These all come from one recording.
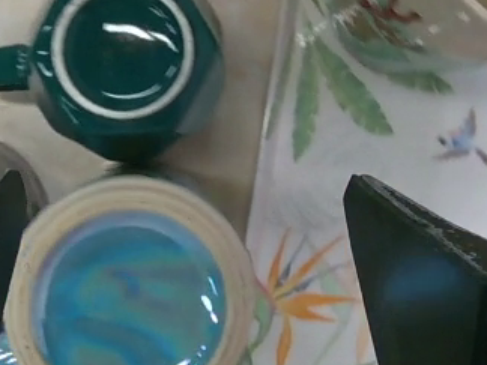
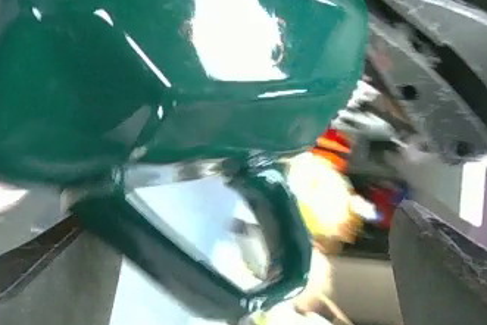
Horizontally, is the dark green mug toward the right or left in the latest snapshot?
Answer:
left
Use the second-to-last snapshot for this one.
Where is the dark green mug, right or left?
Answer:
left
